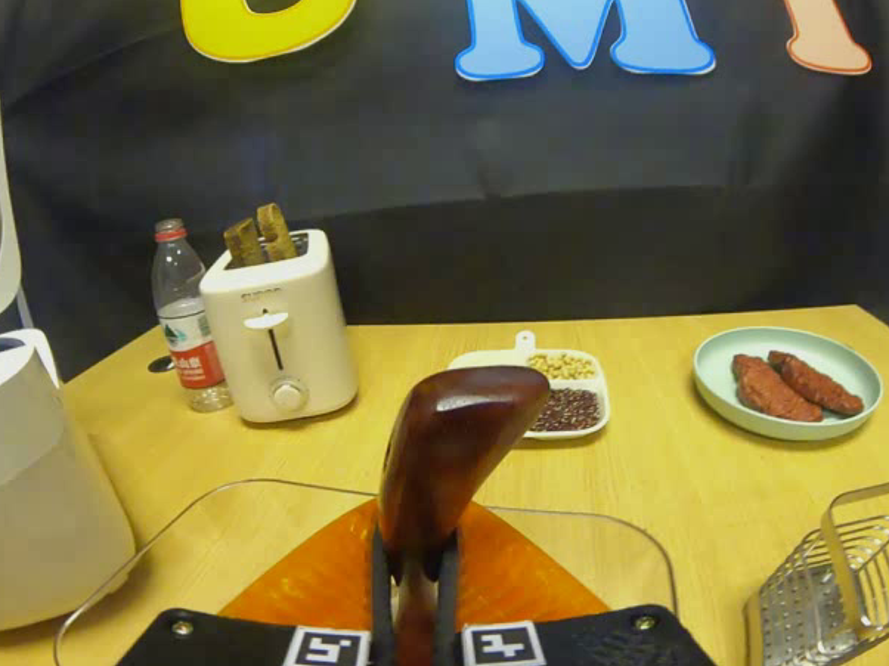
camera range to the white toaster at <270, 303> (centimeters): 40
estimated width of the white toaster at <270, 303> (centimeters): 12
